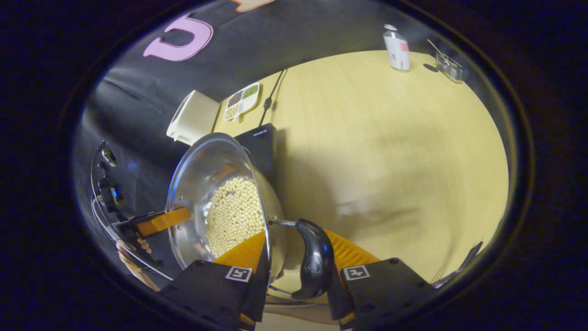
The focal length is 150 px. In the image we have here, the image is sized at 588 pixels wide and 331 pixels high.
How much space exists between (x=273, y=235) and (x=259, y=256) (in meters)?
0.02

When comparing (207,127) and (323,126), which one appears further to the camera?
(207,127)

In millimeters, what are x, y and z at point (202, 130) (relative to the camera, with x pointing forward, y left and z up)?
(460, 347, 165)

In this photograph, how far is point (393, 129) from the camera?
229 mm

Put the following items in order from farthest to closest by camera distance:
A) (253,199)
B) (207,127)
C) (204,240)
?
(207,127), (204,240), (253,199)

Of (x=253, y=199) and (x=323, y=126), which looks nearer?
(x=253, y=199)

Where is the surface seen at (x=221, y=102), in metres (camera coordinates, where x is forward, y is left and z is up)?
(0.549, 0.334, 0.342)

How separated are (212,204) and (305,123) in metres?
0.28

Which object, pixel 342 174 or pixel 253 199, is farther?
pixel 342 174

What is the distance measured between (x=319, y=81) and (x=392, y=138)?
268 millimetres

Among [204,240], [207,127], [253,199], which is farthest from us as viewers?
[207,127]

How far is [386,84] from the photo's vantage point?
251 mm

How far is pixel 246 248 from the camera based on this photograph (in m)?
0.10

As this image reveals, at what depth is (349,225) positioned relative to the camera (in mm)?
228

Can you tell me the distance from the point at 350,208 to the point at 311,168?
0.12 metres

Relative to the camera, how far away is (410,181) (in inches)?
7.69

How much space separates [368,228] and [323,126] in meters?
0.25

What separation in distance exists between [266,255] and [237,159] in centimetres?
16.2

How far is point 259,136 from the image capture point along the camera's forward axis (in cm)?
30.3

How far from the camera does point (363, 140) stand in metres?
0.25

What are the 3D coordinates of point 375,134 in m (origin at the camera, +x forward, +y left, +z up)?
(0.245, -0.155, 0.074)

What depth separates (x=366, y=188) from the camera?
231 mm

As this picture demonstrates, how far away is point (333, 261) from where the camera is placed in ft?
0.25
